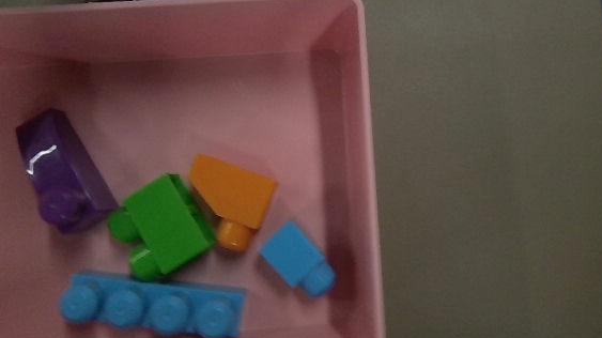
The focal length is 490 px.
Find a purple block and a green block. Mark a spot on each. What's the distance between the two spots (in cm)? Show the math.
Purple block: at (75, 196), depth: about 34.1 cm
Green block: at (163, 215), depth: about 36.3 cm
Gap across the image: about 5.5 cm
Depth gap = 36.3 - 34.1 = 2.2 cm
Straight-line distance = sqrt(gap across the image^2 + depth gap^2) = sqrt(5.5^2 + 2.2^2) = 5.9 cm
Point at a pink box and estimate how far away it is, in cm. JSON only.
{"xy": [252, 81], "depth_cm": 40.8}
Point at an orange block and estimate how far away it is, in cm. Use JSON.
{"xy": [238, 194], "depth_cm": 36.6}
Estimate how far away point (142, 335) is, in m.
0.38
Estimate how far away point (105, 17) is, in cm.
32.6
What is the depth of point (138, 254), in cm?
36.2
